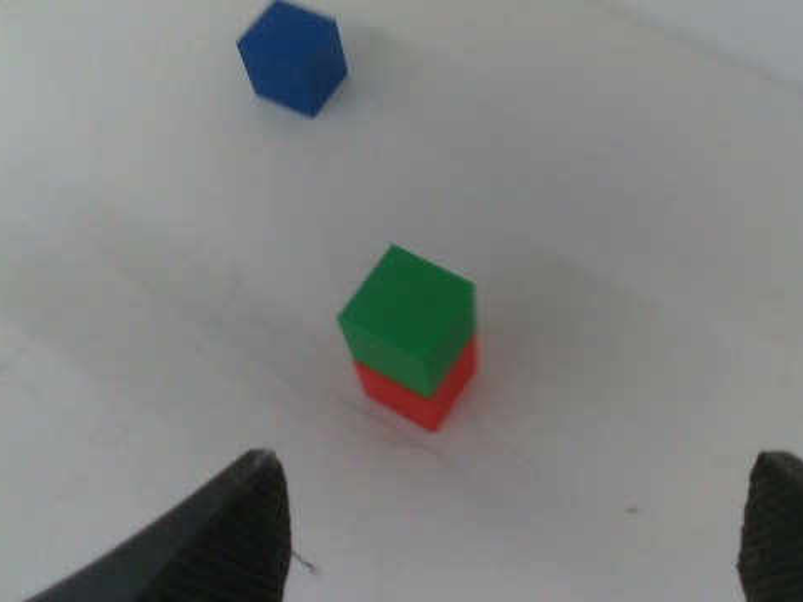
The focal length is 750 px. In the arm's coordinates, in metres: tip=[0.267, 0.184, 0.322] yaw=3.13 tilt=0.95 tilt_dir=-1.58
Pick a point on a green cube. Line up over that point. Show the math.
Green cube: at (407, 310)
Going straight down, the gripper lands: below the picture
Offset right in the picture ≈ -0.041 m
Offset up in the picture ≈ 0.161 m
Picture right, in the arm's axes = (cos(yaw), sin(yaw)) = (cos(3.13), sin(3.13)) = (-1.000, 0.012)
Picture up, in the arm's axes = (-sin(yaw), cos(yaw)) = (-0.012, -1.000)
Move = offset right * picture right + offset up * picture up = -0.041 * (-1.000, 0.012) + 0.161 * (-0.012, -1.000) = (0.039, -0.161) m
Goal = tip + move = (0.267, 0.184) + (0.039, -0.161) = (0.306, 0.023) m
Distance to move = sqrt(0.039^2 + (-0.161)^2) = 0.166 m
Lined up before moving (within 0.02 m)? 0.166 >= 0.02, so no
